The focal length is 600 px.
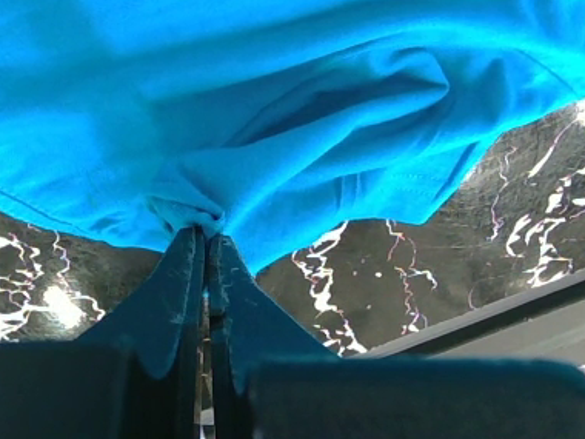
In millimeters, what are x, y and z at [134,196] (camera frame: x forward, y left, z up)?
(200, 54, 8)

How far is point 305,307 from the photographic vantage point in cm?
31.5

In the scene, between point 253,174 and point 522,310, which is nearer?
point 253,174

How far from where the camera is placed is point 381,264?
0.307m

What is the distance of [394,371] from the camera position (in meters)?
0.035

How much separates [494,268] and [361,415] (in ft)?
1.103

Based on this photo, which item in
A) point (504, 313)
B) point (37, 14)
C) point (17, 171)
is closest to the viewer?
point (37, 14)

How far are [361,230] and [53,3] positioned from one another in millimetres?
172

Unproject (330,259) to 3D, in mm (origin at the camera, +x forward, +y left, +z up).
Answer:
(288, -17, -18)

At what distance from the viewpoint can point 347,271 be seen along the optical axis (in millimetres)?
302

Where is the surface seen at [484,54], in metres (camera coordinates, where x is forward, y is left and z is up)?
(0.207, -0.064, 0.056)

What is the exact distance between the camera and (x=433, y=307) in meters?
0.363

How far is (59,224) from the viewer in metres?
0.203

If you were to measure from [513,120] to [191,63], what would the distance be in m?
0.121

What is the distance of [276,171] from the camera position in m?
0.186

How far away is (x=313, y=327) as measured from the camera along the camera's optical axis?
0.333 meters

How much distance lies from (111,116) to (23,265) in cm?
8.0

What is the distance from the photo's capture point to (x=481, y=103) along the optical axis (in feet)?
0.706

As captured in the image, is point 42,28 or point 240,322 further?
point 42,28

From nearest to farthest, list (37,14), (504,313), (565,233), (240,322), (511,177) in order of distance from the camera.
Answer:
(240,322) < (37,14) < (511,177) < (565,233) < (504,313)

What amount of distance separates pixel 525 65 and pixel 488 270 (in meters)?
0.160

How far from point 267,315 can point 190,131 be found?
11.1 cm

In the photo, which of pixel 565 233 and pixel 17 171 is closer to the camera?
pixel 17 171
